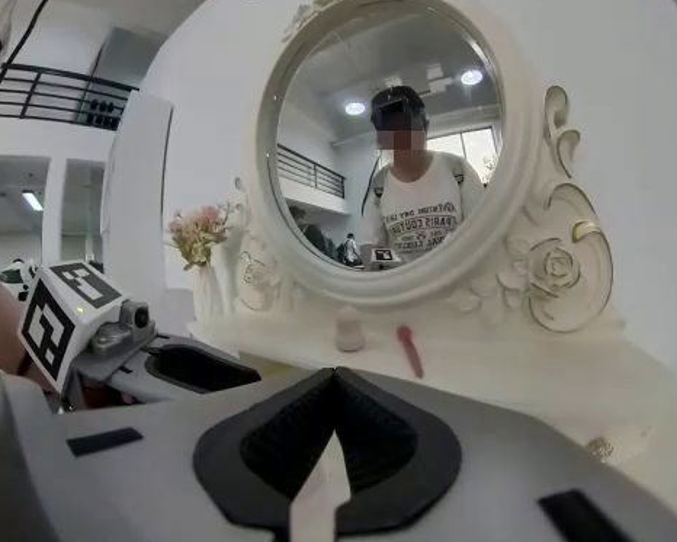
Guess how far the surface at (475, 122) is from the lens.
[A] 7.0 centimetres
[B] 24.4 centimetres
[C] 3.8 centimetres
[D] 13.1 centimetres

B

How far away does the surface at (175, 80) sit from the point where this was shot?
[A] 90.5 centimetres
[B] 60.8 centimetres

A

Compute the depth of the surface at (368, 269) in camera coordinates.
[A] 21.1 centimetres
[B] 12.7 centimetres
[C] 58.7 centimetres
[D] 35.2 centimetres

D

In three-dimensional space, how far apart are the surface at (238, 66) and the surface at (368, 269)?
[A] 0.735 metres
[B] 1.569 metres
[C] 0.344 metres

A

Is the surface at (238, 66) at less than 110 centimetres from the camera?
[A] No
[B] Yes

B

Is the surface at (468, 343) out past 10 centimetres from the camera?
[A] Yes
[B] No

A

